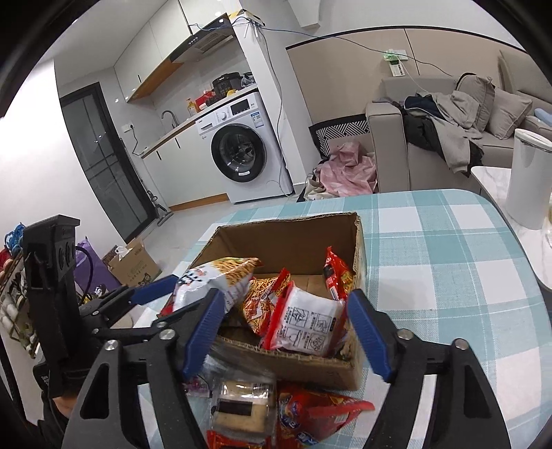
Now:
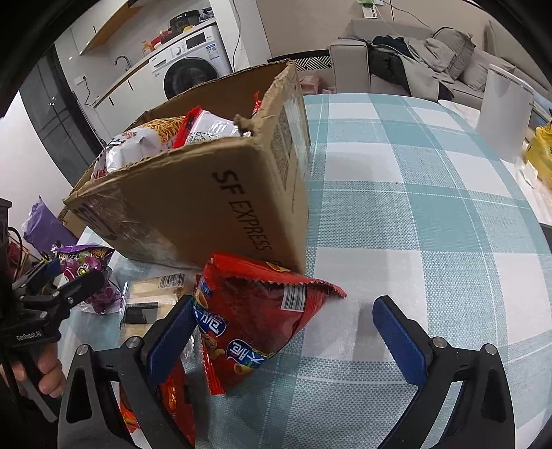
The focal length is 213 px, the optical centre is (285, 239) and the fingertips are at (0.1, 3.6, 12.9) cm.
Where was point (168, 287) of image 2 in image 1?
[260, 395]
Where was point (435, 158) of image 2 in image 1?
[465, 274]
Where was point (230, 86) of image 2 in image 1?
[302, 229]
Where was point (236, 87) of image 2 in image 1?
[307, 232]
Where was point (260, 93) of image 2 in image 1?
[333, 249]
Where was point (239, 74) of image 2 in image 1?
[310, 219]
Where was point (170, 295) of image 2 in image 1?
[262, 399]
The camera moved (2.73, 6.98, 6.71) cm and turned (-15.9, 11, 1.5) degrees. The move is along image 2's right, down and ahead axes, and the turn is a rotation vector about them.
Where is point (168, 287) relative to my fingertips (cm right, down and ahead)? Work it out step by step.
Same point in image 1: (260, 395)
Lens distortion: too large to triangulate
Estimated depth ≈ 13.8 cm
Right of the camera ≈ -8.8 cm
Down from the camera ≈ 3.6 cm
From the fingertips = (right, down, depth) - fingertips = (-8.8, 3.6, 13.8) - (0.1, 3.6, 12.9) = (-8.9, 0.0, 0.9) cm
Would closing now pinch that exact spot? no
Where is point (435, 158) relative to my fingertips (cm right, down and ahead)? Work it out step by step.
Same point in image 1: (465, 274)
Lens distortion: too large to triangulate
Estimated depth ≈ 18.4 cm
Right of the camera ≈ 17.0 cm
Down from the camera ≈ -9.2 cm
From the fingertips = (right, down, depth) - fingertips = (17.0, -9.2, 18.4) - (0.1, 3.6, 12.9) = (16.9, -12.8, 5.5) cm
Would closing now pinch that exact spot? no
